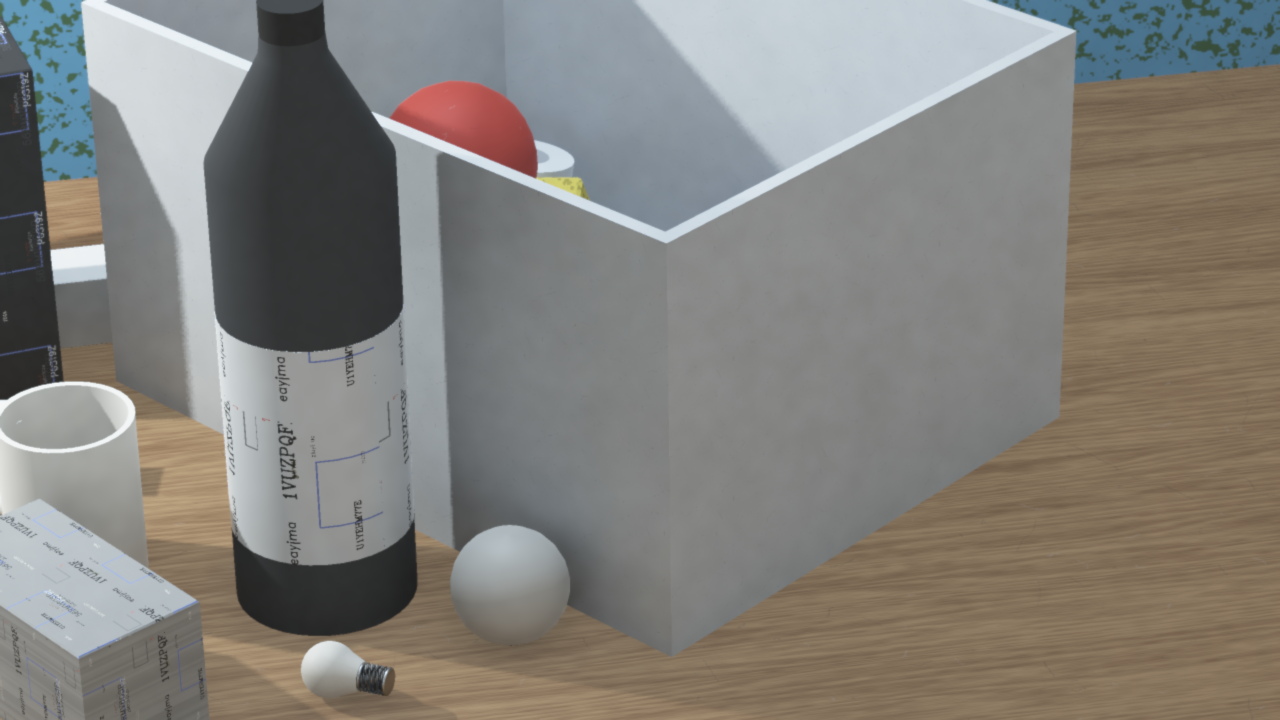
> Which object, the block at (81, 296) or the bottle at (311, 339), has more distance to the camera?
block
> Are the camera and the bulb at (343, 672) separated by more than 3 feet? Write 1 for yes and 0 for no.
1
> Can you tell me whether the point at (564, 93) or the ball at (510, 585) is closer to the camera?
ball at (510, 585)
